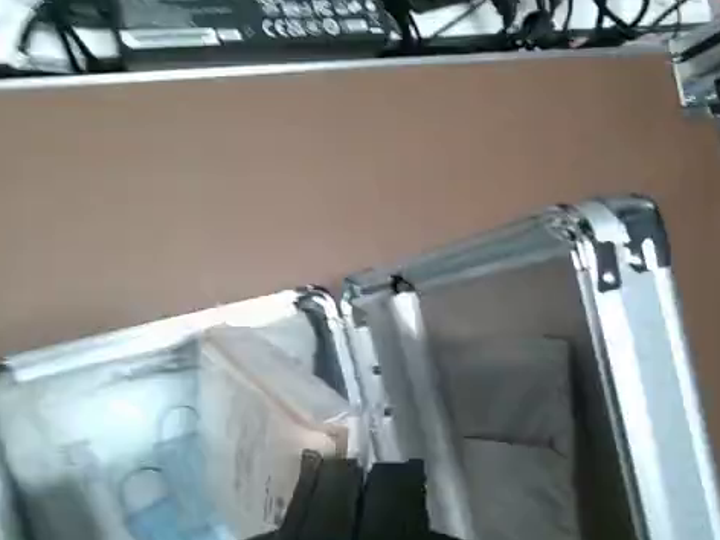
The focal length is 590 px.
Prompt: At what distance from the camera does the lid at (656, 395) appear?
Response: 151 mm.

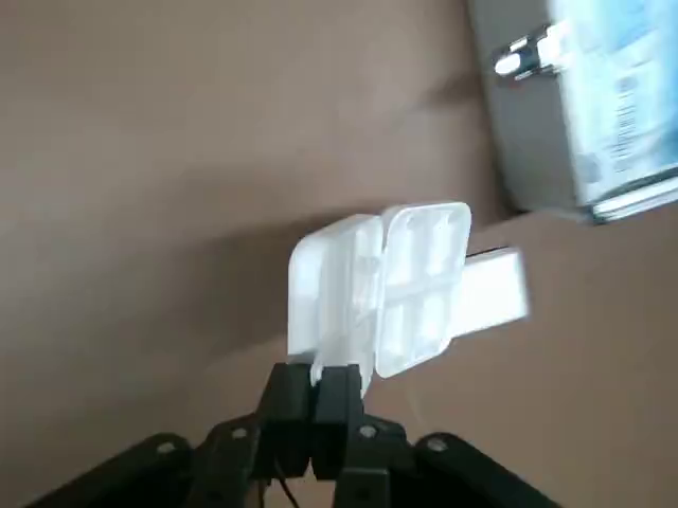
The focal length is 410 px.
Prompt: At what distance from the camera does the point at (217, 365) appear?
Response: 399 mm.

